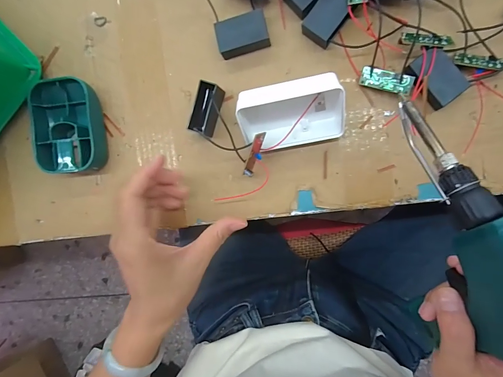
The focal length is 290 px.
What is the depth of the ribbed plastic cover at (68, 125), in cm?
30.5
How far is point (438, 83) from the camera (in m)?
0.254
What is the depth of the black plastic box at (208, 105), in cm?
28.6
